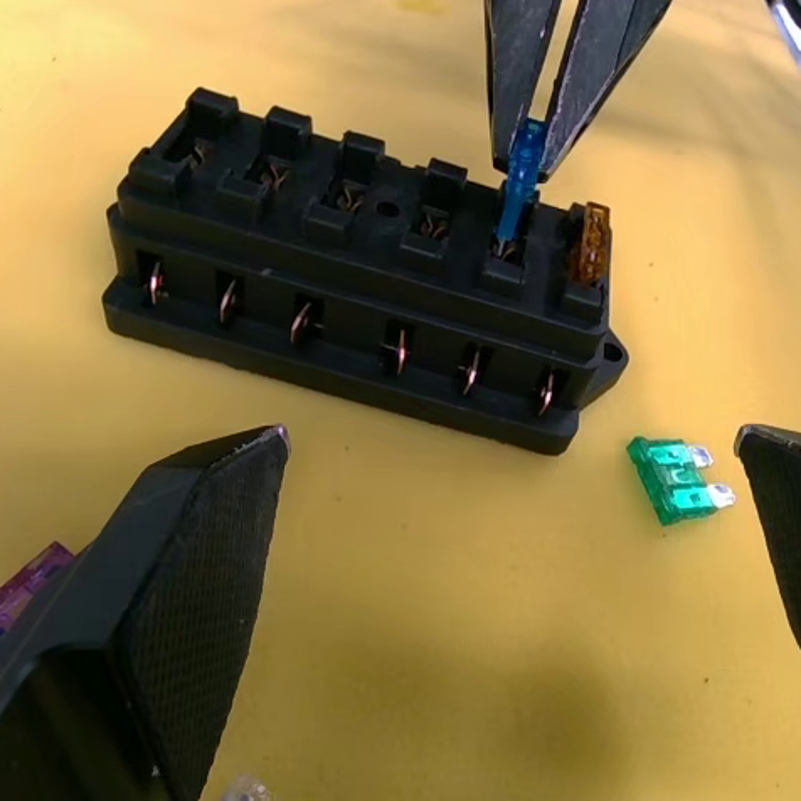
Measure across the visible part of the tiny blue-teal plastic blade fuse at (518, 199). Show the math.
Real size ~ 2.3 cm
Opposite edges: (510, 245), (533, 119)
Size in pixels = sqrt((533 - 510)**2 + (245 - 119)**2) = 128 px
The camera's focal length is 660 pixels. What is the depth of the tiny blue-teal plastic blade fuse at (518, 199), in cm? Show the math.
Distance from the camera = focal length * real size / size in pixels = 660 * 2.3 / 128 = 11.9 cm
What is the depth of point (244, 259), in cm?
12.0
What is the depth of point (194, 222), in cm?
11.6
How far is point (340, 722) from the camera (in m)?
0.091
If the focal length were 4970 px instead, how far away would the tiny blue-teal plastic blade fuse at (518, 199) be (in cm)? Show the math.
Distance from the camera = focal length * real size / size in pixels = 4970 * 2.3 / 128 = 89.3 cm
